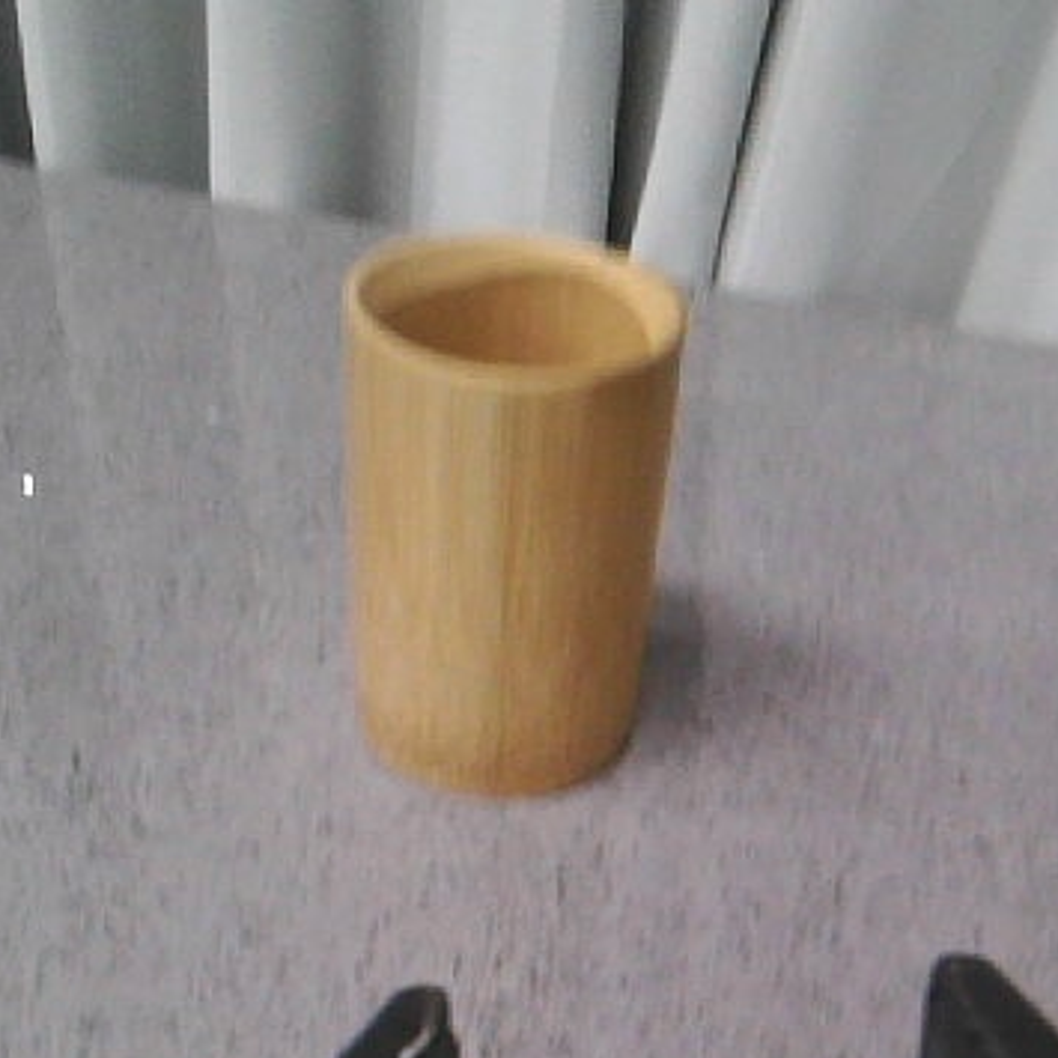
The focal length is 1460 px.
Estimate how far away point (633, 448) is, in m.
0.339
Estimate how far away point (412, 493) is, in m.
0.338
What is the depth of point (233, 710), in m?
0.408
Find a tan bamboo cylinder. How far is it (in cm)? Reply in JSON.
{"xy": [520, 552], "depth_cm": 34.3}
